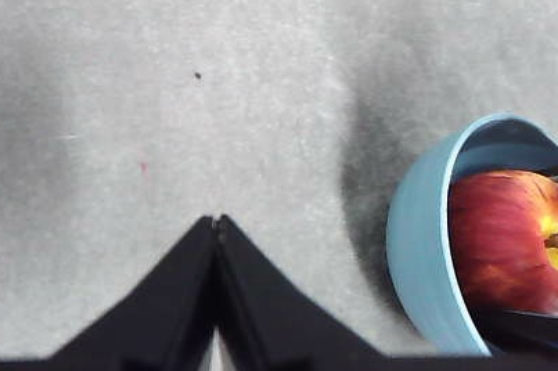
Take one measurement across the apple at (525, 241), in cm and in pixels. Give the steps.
Actual span ≈ 5.8 cm
Edge pixels: (525, 172), (525, 309)
Span in pixels = 309 - 172 = 137 px
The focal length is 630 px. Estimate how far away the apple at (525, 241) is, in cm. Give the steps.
Depth = focal length × actual span / span in pixels = 630 × 5.8 / 137 = 26.7 cm
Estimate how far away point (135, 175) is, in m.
0.247
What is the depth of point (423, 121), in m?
0.347
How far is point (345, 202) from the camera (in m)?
0.301
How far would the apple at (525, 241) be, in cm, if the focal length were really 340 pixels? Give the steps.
Depth = focal length × actual span / span in pixels = 340 × 5.8 / 137 = 14.4 cm
